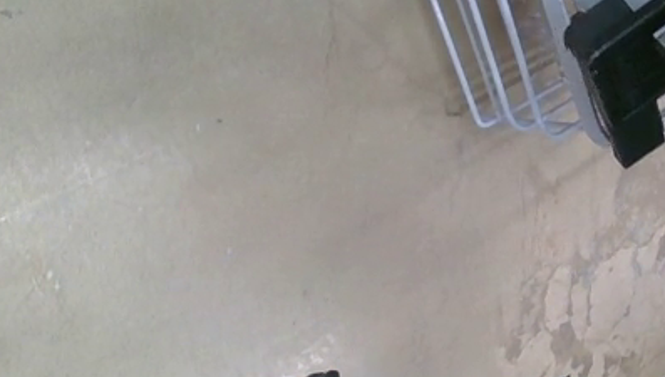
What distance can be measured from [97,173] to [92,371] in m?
0.083

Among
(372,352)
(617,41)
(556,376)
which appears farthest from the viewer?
(556,376)

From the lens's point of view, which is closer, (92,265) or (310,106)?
(92,265)

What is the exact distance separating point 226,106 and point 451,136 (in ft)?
0.434

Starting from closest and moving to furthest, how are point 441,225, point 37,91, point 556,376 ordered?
1. point 37,91
2. point 441,225
3. point 556,376

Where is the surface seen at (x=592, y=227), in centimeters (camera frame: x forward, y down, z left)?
(47.8, 2.5, -17.9)

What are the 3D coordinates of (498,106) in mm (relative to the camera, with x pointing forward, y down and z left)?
(437, -50, -101)

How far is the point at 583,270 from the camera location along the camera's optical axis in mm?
472

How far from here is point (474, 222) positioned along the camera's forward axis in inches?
16.78

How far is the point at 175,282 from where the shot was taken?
34.0cm

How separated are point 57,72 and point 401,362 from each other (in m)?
0.215

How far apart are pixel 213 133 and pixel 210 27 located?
0.156ft

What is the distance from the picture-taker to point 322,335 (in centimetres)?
37.4

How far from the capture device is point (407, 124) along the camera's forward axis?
15.96 inches

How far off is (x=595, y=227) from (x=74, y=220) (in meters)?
0.326

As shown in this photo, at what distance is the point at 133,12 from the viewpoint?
33.9 centimetres

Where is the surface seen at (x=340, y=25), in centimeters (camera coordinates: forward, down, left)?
(38.8, -8.2, -0.6)

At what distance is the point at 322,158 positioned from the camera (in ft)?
1.243

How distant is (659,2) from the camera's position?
0.737 feet

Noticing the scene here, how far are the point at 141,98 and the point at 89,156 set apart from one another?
0.034 metres

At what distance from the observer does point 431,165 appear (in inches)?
16.22

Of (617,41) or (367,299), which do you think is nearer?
(617,41)

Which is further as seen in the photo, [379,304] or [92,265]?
[379,304]
